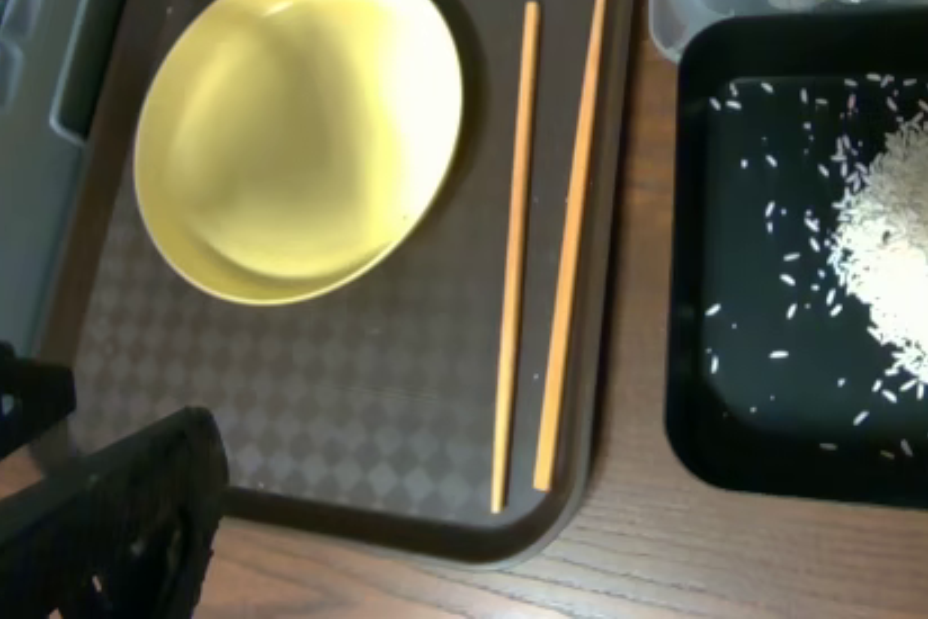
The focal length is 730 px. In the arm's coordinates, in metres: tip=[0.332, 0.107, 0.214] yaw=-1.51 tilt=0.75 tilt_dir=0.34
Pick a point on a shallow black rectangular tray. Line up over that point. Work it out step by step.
Shallow black rectangular tray: pixel (757, 413)
Where the gripper would land: (708, 446)
Error right in the picture ~ 0.020 m
Error up in the picture ~ 0.013 m
Picture right, in the arm's axes = (cos(yaw), sin(yaw)) = (cos(-1.51), sin(-1.51)) = (0.061, -0.998)
Picture up, in the arm's axes = (-sin(yaw), cos(yaw)) = (0.998, 0.061)
Move = error right * picture right + error up * picture up = 0.020 * (0.061, -0.998) + 0.013 * (0.998, 0.061) = (0.014, -0.019) m
New position = tip + move = (0.332, 0.107) + (0.014, -0.019) = (0.346, 0.088) m
Distance to move = sqrt(0.014**2 + (-0.019)**2) = 0.024 m
Lined up before moving (within 0.02 m)? 0.024 >= 0.02, so no
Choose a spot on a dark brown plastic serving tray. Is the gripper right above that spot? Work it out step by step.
Dark brown plastic serving tray: pixel (343, 381)
Where the gripper would land: (708, 446)
Error right in the picture ~ -0.170 m
Error up in the picture ~ 0.026 m
Picture right, in the arm's axes = (cos(yaw), sin(yaw)) = (cos(-1.51), sin(-1.51)) = (0.061, -0.998)
Picture up, in the arm's axes = (-sin(yaw), cos(yaw)) = (0.998, 0.061)
Move = error right * picture right + error up * picture up = -0.170 * (0.061, -0.998) + 0.026 * (0.998, 0.061) = (0.016, 0.171) m
New position = tip + move = (0.332, 0.107) + (0.016, 0.171) = (0.348, 0.278) m
Distance to move = sqrt(0.016**2 + 0.171**2) = 0.172 m
Lined up (within 0.02 m)? 0.172 >= 0.02, so no
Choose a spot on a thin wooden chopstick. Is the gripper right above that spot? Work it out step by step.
Thin wooden chopstick: pixel (559, 352)
Where the gripper would land: (708, 446)
Error right in the picture ~ -0.062 m
Error up in the picture ~ 0.038 m
Picture right, in the arm's axes = (cos(yaw), sin(yaw)) = (cos(-1.51), sin(-1.51)) = (0.061, -0.998)
Picture up, in the arm's axes = (-sin(yaw), cos(yaw)) = (0.998, 0.061)
Move = error right * picture right + error up * picture up = -0.062 * (0.061, -0.998) + 0.038 * (0.998, 0.061) = (0.034, 0.064) m
New position = tip + move = (0.332, 0.107) + (0.034, 0.064) = (0.366, 0.171) m
Distance to move = sqrt(0.034**2 + 0.064**2) = 0.072 m
Lined up (within 0.02 m)? 0.072 >= 0.02, so no
